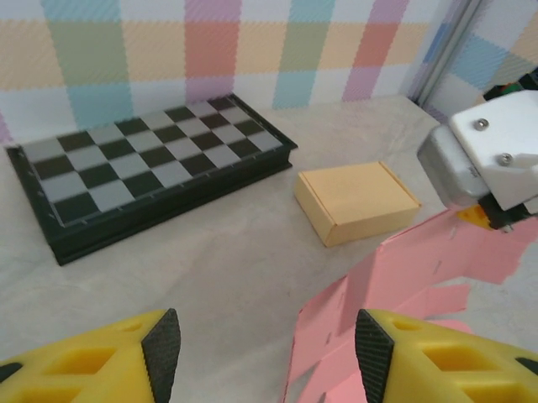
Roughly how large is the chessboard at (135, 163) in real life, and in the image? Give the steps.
Actual span ~ 35.5 cm
Edge pixels: (32, 208), (255, 111)
Span in pixels = sqrt((255 - 32)**2 + (208 - 111)**2) = 243 px
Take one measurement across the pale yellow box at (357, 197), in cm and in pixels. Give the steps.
Actual span ~ 11.3 cm
Edge pixels: (349, 165), (367, 237)
Span in pixels = sqrt((367 - 349)**2 + (237 - 165)**2) = 74 px
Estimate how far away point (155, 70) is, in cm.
50.8
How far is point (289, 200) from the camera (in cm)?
49.2
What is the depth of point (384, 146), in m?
0.638
